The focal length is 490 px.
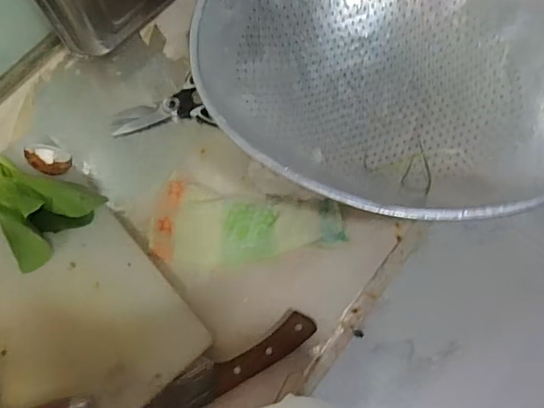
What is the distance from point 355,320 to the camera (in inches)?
22.12

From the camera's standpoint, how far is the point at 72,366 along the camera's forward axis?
1.662 feet

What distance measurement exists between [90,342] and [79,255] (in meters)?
0.10

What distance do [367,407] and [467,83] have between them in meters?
0.90

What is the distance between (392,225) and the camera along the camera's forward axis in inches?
23.45

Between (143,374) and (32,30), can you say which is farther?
(32,30)

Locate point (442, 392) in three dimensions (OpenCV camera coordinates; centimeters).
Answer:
(44.1, 49.0, 130.6)

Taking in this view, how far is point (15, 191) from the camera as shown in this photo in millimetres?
528

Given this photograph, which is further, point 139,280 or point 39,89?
point 39,89

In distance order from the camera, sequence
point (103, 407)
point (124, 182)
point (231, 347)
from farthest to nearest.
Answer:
1. point (124, 182)
2. point (231, 347)
3. point (103, 407)

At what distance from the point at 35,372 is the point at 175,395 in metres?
0.15

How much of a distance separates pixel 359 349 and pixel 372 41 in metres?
0.87

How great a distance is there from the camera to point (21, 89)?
0.64m

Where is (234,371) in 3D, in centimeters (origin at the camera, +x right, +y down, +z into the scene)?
(-4.0, 17.6, 52.1)

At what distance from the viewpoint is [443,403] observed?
1.30 meters

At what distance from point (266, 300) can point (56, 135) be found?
34.4 centimetres

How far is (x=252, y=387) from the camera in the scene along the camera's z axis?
20.71 inches

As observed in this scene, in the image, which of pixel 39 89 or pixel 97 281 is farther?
pixel 39 89

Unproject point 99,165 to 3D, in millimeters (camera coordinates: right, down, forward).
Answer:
(-220, -50, 612)

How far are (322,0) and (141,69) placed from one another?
259mm

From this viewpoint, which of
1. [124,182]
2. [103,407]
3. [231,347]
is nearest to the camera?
[103,407]

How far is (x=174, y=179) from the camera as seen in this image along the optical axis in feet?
1.94

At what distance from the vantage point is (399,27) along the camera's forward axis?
58.9cm
